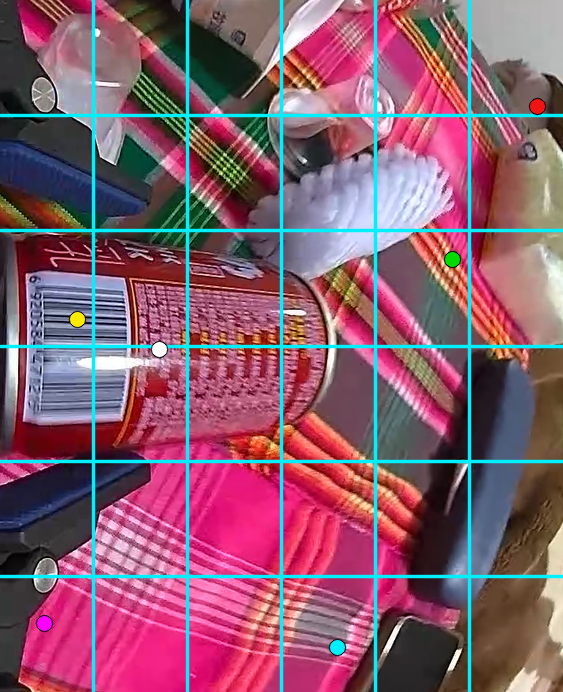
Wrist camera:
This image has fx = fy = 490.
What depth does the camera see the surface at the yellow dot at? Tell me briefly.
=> Close to 87 millimeters.
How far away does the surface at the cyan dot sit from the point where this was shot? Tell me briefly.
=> Estimated at 186 millimeters.
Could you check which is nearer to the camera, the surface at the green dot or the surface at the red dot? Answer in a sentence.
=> That would be the surface at the green dot.
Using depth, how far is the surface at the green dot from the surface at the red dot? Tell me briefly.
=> Around 509 millimeters, point to point.
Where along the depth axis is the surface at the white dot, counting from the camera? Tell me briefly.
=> Depth: 98 millimeters.
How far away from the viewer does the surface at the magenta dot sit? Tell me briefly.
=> Close to 115 millimeters.
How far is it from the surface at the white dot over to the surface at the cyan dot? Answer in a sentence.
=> They're about 168 millimeters apart.
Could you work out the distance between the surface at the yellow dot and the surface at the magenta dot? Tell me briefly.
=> Close to 98 millimeters.
